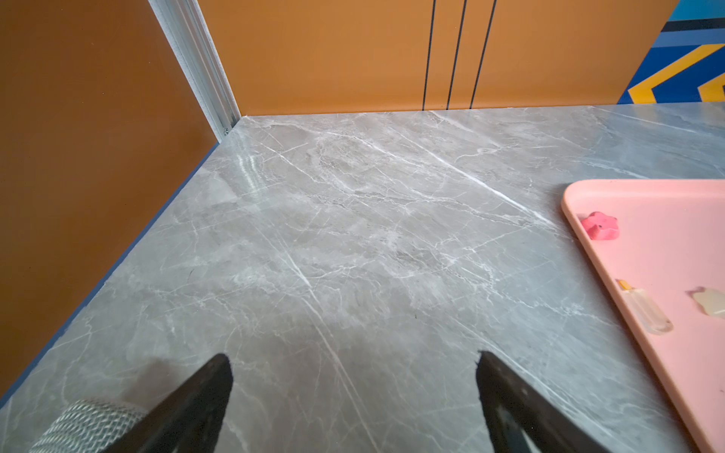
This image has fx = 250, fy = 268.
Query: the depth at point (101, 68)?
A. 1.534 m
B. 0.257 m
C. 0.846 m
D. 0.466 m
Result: B.
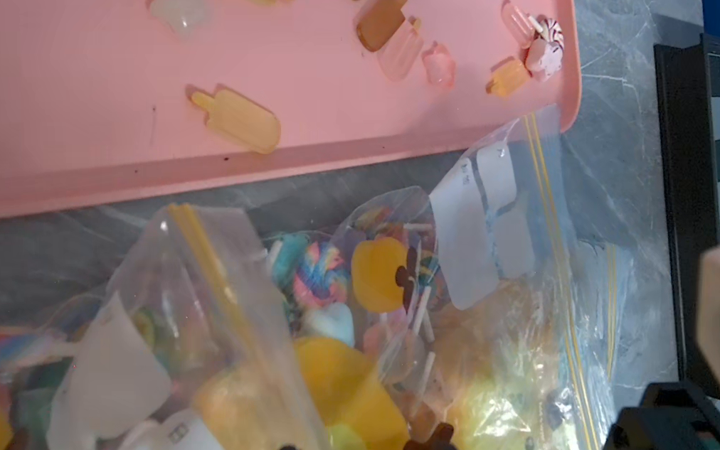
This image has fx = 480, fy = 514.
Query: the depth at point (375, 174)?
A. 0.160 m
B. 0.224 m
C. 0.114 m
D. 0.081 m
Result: B.
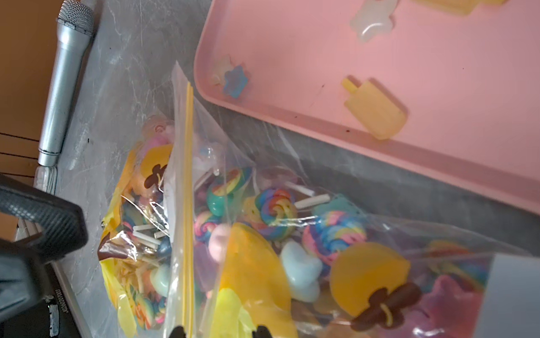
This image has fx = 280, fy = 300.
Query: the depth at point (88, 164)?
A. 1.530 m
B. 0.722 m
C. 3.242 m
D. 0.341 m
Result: D.
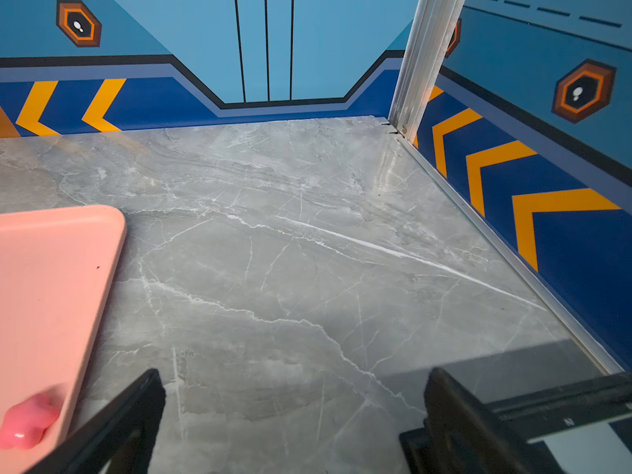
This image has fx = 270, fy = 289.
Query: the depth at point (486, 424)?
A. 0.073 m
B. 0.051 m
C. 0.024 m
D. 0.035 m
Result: A.
